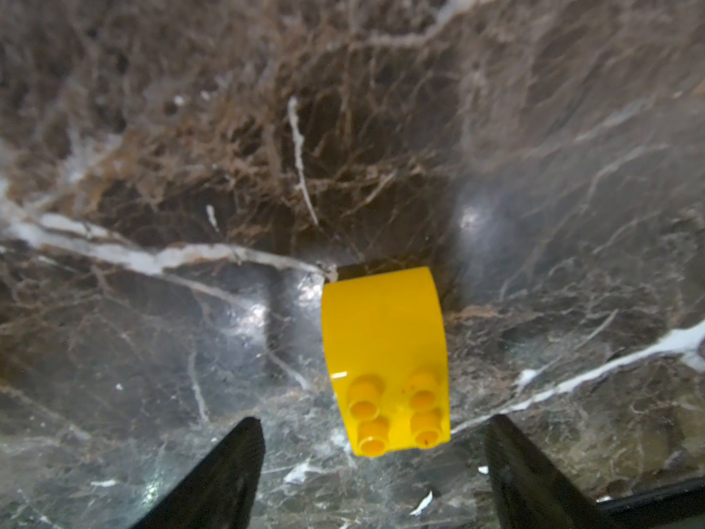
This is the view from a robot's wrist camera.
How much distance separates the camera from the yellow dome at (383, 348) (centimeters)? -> 7.7 cm.
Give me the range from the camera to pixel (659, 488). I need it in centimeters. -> 14.8 cm.
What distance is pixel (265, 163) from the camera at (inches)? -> 2.9 in.
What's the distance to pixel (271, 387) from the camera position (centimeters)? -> 10.9 cm.
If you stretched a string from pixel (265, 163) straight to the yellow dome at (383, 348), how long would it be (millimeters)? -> 52 mm.
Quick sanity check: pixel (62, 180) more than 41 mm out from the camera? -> Yes.
